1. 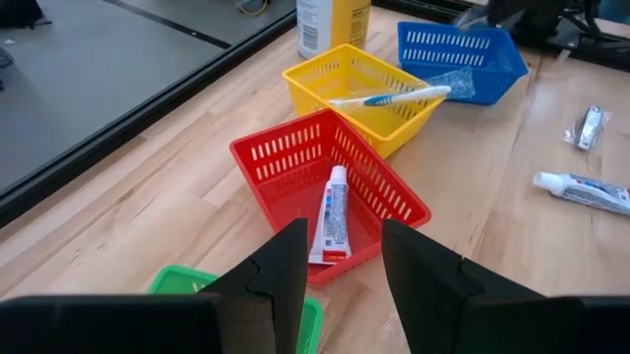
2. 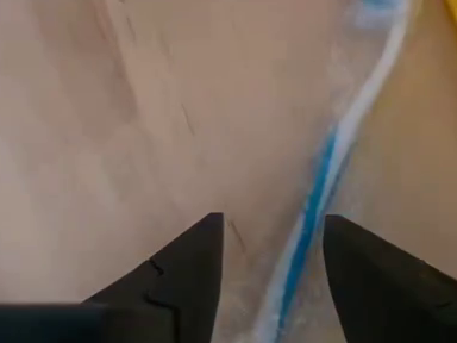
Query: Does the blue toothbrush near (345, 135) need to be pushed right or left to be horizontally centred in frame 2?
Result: Left
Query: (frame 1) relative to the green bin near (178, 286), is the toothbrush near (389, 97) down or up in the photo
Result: Up
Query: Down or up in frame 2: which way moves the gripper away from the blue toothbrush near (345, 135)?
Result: Down
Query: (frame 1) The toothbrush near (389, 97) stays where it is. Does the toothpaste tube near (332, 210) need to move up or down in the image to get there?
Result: Up
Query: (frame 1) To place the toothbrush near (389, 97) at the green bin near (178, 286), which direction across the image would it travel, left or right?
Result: Left
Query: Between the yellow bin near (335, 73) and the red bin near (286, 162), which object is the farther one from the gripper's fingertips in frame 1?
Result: The yellow bin
